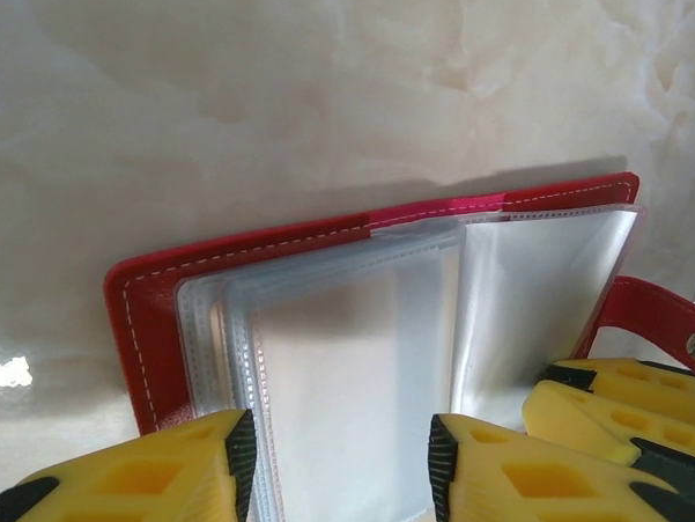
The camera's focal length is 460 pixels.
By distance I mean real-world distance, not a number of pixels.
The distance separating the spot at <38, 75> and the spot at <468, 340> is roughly 12.2 cm.
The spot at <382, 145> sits 10.7 cm from the camera.
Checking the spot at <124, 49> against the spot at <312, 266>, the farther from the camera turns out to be the spot at <312, 266>.
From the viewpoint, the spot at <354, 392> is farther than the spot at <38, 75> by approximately 4.9 cm.
